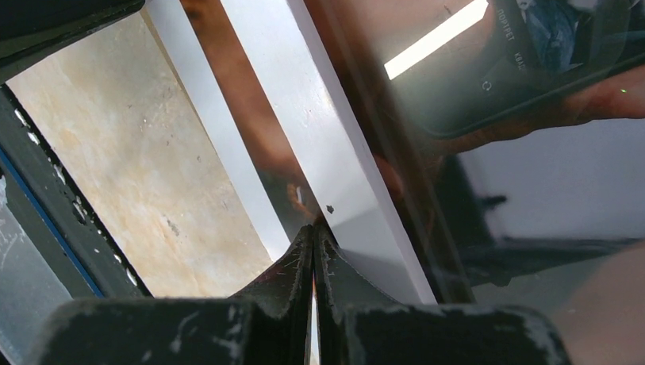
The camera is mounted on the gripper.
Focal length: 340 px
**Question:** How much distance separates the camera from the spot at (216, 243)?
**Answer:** Approximately 19.3 cm.

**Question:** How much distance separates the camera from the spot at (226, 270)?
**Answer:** Approximately 19.9 cm.

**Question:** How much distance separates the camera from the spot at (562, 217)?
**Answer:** Approximately 10.3 cm.

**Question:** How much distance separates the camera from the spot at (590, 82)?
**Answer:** Approximately 8.8 cm.

